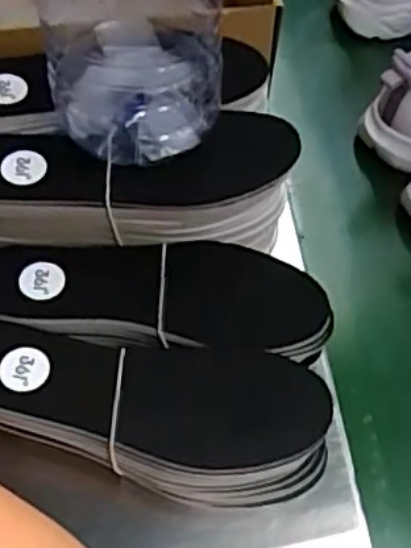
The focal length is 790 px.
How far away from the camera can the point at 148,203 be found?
0.477m

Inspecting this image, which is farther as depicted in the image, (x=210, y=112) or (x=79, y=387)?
(x=210, y=112)

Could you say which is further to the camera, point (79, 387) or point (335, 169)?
point (335, 169)

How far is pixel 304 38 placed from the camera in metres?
0.745

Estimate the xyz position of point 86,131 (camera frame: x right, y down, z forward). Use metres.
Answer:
(-0.072, -0.087, 0.486)

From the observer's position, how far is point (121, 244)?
0.502 m

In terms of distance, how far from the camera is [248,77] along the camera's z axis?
0.523 meters

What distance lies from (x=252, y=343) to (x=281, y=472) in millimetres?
77

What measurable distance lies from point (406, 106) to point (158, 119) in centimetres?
21.9

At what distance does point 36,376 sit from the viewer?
1.463ft

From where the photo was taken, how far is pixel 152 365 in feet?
1.517

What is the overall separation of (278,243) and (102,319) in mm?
149

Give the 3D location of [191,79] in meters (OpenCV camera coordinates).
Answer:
(-0.008, -0.119, 0.489)

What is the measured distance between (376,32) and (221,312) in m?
0.380

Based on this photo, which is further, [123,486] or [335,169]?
[335,169]

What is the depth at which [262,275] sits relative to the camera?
486mm

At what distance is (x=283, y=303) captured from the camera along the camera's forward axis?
0.470 m

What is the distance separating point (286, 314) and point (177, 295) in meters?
0.067

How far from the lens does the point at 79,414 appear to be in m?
0.427

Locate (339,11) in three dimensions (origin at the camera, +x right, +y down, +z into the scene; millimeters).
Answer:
(122, -237, 718)

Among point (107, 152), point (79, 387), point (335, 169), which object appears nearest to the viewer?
point (79, 387)

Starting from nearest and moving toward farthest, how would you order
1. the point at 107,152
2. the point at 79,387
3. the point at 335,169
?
the point at 79,387 → the point at 107,152 → the point at 335,169

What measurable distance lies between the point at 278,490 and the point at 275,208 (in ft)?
0.589
